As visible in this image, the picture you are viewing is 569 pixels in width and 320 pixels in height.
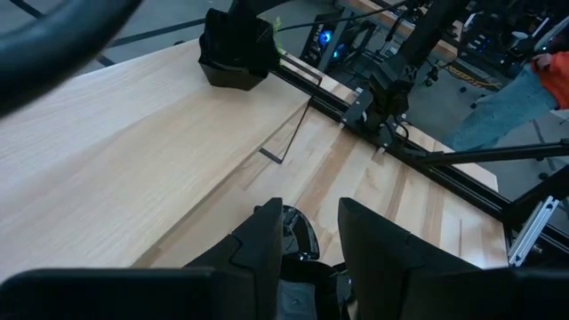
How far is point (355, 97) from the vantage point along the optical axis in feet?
2.625

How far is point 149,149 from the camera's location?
0.867ft

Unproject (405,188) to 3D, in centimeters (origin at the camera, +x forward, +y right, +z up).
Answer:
(60.1, 25.0, -5.3)

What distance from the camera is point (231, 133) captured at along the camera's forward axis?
0.320m

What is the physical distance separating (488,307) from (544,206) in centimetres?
70.1

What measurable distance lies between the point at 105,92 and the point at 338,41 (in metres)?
2.264

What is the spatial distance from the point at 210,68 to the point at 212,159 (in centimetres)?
13.1

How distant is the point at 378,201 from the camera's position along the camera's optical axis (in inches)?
21.50

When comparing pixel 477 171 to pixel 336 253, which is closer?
pixel 336 253

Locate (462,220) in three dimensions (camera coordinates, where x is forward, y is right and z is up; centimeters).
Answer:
(59.2, 36.5, -11.8)

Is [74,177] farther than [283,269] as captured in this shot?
No

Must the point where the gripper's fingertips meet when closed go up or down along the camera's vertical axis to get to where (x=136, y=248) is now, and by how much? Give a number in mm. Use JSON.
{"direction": "down", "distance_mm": 42}

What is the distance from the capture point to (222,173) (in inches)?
10.93

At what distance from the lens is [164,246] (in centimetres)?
35.7

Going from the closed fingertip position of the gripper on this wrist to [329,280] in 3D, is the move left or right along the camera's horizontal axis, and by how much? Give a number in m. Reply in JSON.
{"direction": "right", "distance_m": 0.046}

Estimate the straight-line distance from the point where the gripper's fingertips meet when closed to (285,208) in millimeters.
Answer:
316

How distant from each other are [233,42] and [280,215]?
1.024ft

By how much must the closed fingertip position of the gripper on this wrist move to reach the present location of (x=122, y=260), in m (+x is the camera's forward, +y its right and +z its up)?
(0.085, -0.122, -0.047)

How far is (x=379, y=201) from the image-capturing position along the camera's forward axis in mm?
546

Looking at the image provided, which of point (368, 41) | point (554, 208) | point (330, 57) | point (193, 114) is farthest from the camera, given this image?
point (368, 41)

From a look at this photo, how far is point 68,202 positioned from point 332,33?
2455mm

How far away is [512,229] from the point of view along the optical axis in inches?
23.84

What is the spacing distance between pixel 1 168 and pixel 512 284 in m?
0.291

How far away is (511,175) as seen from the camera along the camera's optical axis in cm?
245.8

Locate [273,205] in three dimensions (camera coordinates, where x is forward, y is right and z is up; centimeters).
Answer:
(9.8, -0.4, -1.5)

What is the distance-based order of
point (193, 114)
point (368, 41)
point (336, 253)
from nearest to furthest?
1. point (193, 114)
2. point (336, 253)
3. point (368, 41)

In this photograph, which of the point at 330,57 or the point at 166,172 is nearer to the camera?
the point at 166,172
